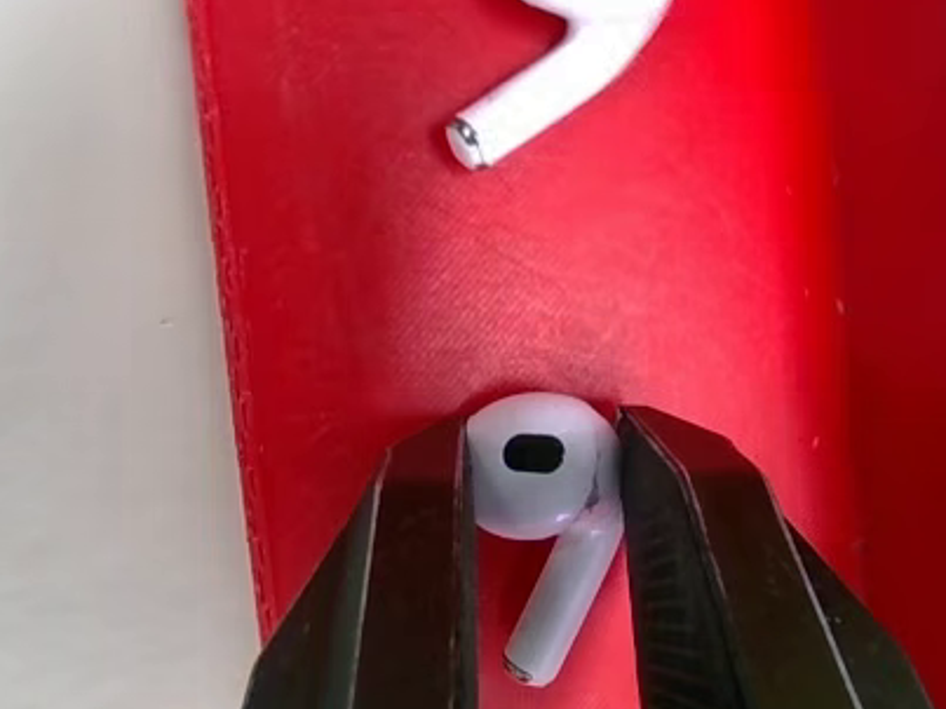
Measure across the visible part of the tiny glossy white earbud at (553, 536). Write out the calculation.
True size ≈ 3.0 cm
Edges: (537, 394), (567, 650)
Size in the image = √((567 - 537)² + (650 - 394)²) = 258 px
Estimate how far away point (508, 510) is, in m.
0.10
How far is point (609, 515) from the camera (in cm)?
10.2
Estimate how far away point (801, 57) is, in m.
0.11
